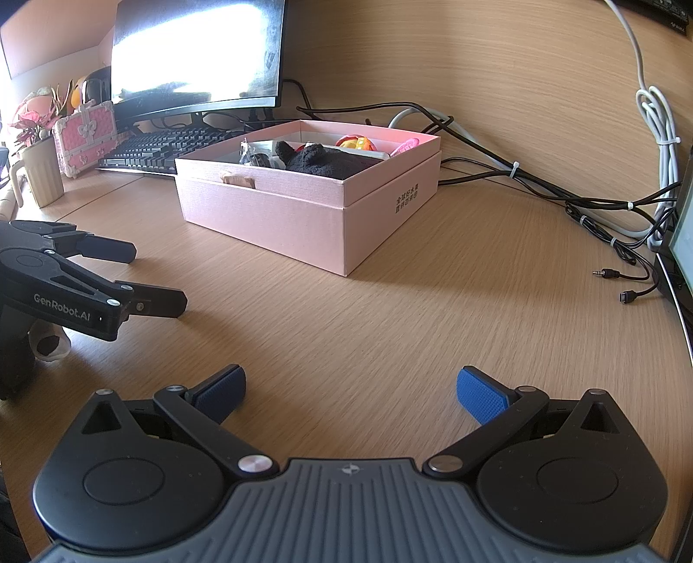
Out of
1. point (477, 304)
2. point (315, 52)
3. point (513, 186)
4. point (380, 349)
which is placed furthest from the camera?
point (315, 52)

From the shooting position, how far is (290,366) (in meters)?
0.163

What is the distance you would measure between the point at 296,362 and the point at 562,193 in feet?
1.178

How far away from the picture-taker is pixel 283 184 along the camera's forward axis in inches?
7.92

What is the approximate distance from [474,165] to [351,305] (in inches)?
12.18

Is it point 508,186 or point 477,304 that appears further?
point 508,186

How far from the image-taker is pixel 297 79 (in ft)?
1.615

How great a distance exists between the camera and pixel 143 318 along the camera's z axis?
0.611 ft

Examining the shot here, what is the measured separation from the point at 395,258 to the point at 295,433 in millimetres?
151

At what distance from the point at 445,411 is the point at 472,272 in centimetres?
12.2

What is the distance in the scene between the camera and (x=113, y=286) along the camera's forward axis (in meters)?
0.140

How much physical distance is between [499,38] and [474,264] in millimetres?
316

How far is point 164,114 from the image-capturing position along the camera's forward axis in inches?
21.29

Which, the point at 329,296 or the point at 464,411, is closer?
the point at 464,411

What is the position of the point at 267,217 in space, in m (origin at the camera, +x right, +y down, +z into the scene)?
(-0.062, -0.055, 0.226)

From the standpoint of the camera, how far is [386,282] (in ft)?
0.717

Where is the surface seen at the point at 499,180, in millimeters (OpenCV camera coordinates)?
(194, -148, 379)

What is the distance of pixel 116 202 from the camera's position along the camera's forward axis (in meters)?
0.368

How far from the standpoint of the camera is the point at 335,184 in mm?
182

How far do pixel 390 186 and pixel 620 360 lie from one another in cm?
21.2

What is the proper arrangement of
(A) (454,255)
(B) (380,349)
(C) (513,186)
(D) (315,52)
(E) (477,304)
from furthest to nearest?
(D) (315,52)
(C) (513,186)
(A) (454,255)
(E) (477,304)
(B) (380,349)

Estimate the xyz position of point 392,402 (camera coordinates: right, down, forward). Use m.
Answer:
(0.019, 0.052, 0.147)

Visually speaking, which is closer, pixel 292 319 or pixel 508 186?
pixel 292 319
